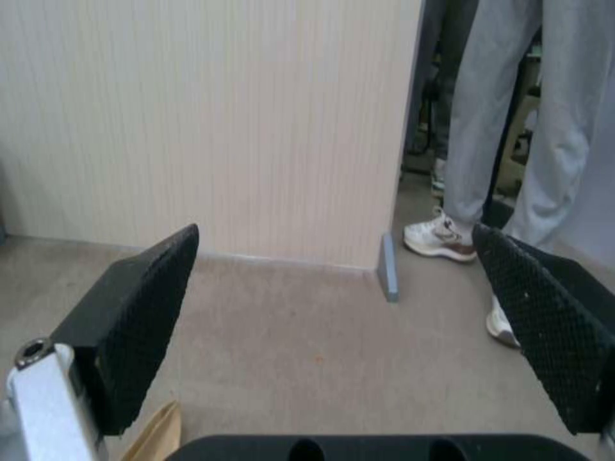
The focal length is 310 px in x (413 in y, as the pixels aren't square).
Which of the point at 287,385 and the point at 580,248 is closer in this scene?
the point at 287,385

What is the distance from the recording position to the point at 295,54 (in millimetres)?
819

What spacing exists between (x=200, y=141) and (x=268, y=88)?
234 mm

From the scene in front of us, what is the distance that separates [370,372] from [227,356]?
329 millimetres

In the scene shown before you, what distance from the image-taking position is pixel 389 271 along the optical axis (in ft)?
3.152

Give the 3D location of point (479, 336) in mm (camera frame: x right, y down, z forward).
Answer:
(469, 216, 841)

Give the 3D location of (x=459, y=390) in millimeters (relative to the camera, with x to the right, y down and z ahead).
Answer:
(341, 269, 691)

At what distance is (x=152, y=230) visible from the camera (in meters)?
1.004

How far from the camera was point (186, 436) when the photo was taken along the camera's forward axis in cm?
56.2

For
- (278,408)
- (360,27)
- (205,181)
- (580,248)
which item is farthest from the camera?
(580,248)

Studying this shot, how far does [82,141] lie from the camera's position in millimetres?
905

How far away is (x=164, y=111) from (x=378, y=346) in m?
0.754

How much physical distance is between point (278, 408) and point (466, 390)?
41.9 centimetres

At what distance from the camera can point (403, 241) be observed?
1233 millimetres

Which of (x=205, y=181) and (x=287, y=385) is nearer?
(x=287, y=385)

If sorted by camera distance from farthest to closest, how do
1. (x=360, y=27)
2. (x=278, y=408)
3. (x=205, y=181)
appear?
(x=205, y=181), (x=360, y=27), (x=278, y=408)

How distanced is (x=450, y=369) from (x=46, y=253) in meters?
1.181

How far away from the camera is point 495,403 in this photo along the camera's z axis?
671 mm

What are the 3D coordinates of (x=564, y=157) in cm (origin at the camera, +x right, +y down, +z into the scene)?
(69.9, -15.0, 83.3)

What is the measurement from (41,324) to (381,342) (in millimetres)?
823

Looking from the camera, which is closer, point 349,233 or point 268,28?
point 268,28

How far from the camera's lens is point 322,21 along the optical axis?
0.791 m

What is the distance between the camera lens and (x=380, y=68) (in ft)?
2.722
